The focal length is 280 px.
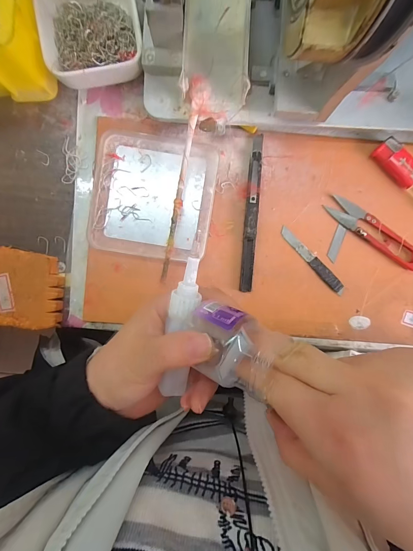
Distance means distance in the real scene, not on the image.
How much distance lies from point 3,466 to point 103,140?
0.854 ft

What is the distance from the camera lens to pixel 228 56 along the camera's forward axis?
241 mm

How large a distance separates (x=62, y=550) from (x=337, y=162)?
0.331 metres

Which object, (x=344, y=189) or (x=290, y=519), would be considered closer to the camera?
(x=290, y=519)

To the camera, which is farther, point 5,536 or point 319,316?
point 319,316

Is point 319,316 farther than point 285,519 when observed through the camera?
Yes

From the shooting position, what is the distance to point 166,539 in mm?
159

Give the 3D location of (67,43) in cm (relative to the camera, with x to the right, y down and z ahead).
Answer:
(-12.0, -20.1, 24.6)

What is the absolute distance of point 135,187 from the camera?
26.0 centimetres

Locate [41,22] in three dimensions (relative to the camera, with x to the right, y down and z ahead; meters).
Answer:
(-0.136, -0.208, 0.233)

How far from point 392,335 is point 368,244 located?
88 mm

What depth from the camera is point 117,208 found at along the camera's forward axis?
259 millimetres

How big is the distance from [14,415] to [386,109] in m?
0.379

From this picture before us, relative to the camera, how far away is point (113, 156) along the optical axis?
259mm

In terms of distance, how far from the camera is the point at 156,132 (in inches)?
10.22

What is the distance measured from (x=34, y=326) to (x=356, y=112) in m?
0.341

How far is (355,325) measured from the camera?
26.6 centimetres

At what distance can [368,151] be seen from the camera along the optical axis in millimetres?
261

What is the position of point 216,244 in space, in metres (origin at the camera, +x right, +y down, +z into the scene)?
(0.009, -0.028, 0.262)

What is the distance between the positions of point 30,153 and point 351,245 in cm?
31.1

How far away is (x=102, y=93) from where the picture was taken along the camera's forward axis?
0.263 meters
